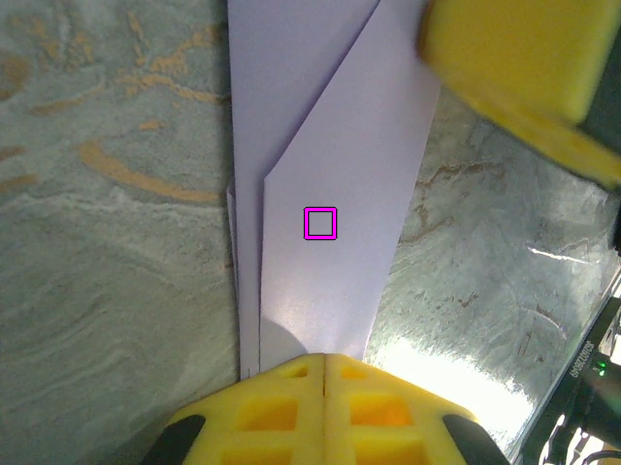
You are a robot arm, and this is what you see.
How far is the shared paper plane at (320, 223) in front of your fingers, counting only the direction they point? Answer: Moving straight along its axis, the tool tip reaches the level of the shared paper plane at (320, 223) after 0.7 cm.
